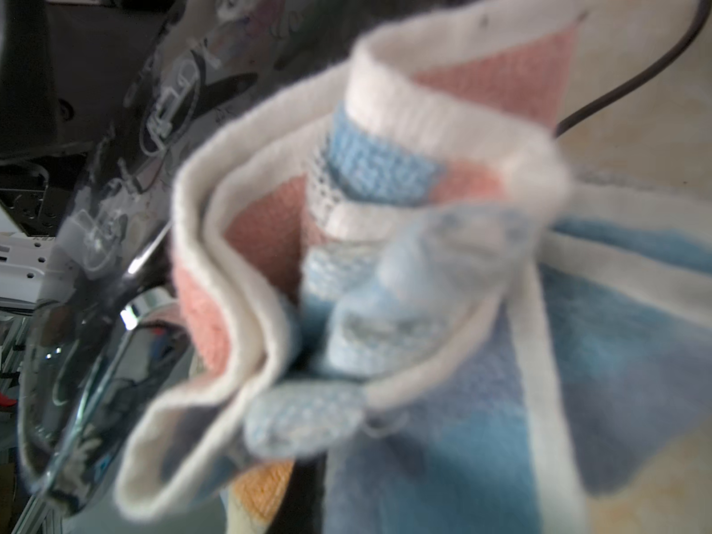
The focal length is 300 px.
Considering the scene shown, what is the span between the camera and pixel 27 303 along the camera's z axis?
283 millimetres

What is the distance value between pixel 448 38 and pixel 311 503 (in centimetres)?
8.3

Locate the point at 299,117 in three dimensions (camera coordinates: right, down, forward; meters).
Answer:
(-0.011, -0.027, 0.056)

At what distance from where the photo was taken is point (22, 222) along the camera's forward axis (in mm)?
176

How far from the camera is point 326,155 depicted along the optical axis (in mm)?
54

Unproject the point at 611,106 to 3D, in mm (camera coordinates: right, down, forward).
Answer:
(187, -111, 232)

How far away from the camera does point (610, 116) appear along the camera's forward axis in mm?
231

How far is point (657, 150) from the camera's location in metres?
0.215

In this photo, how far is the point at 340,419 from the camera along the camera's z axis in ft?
0.207

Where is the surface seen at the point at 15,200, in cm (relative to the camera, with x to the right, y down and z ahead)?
(-21.0, -3.8, 16.5)

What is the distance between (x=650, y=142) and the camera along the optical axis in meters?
0.218

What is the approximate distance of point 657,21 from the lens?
0.229 metres

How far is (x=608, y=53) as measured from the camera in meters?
0.240
